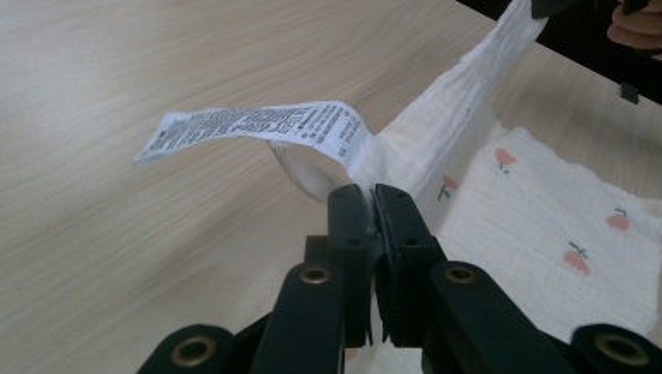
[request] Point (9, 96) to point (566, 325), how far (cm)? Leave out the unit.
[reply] 36.4
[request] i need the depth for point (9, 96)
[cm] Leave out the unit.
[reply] 23.0
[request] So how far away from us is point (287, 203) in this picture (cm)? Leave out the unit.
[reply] 22.5
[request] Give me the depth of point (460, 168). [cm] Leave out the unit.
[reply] 28.2
